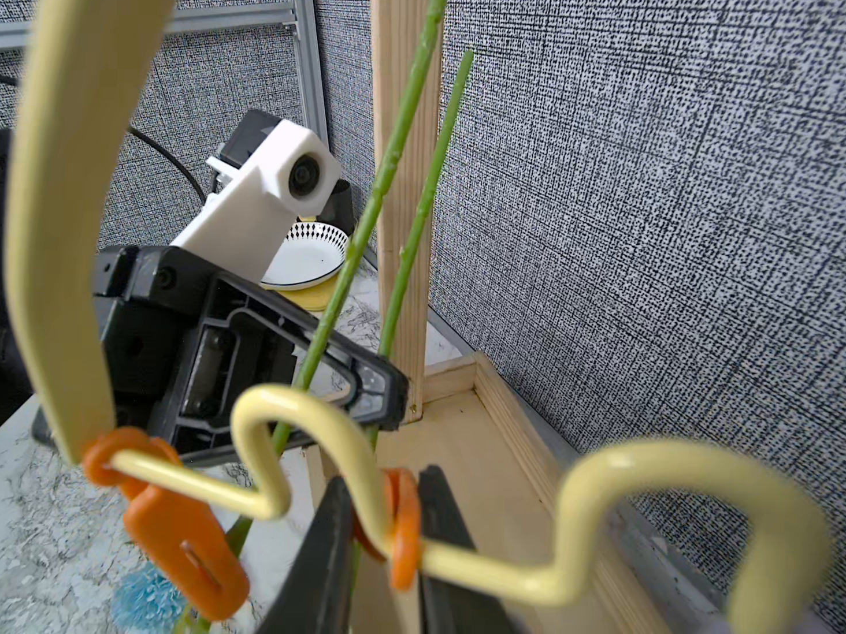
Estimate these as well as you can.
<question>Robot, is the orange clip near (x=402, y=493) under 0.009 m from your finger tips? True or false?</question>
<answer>false</answer>
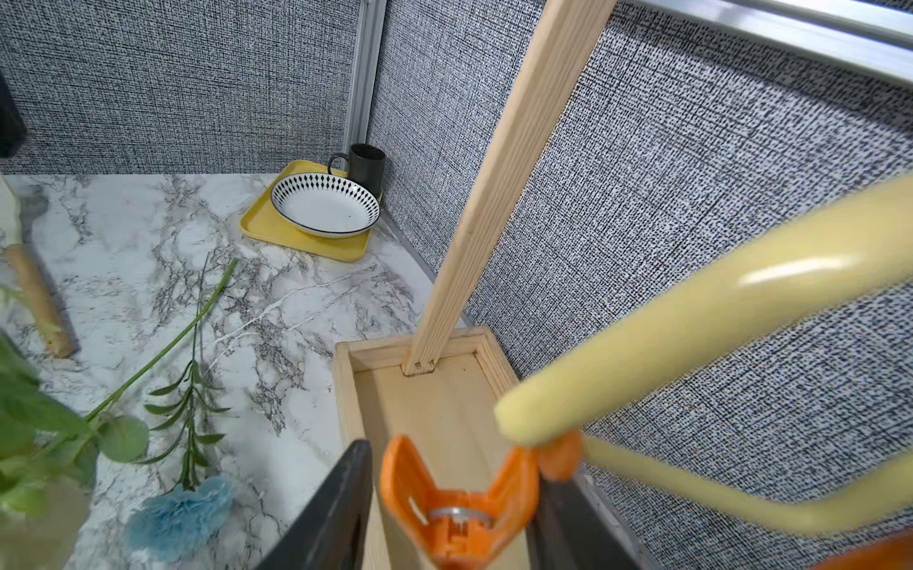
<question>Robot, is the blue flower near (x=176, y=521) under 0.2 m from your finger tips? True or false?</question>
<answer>false</answer>
